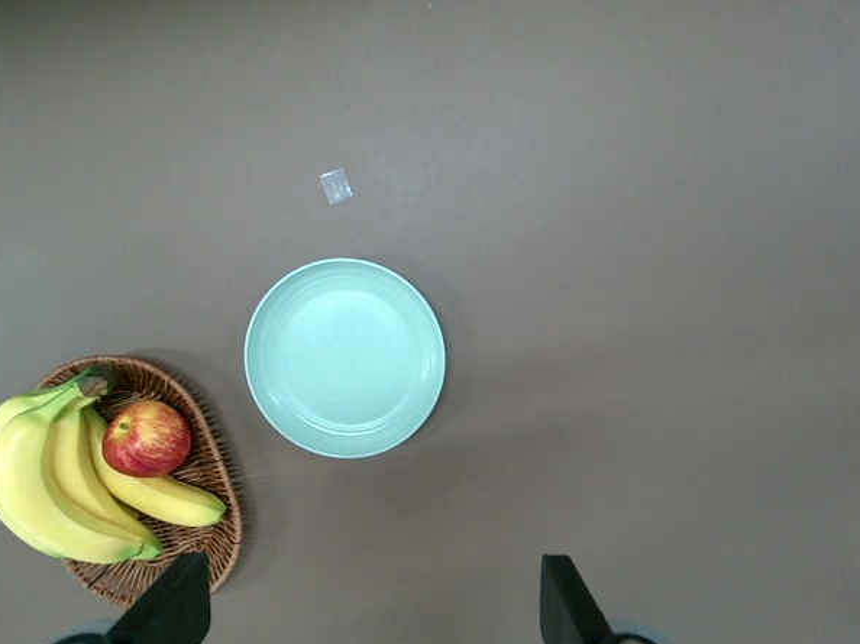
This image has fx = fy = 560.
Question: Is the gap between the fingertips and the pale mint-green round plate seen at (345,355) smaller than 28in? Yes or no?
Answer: Yes

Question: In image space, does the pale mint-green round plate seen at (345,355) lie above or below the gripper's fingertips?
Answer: Above

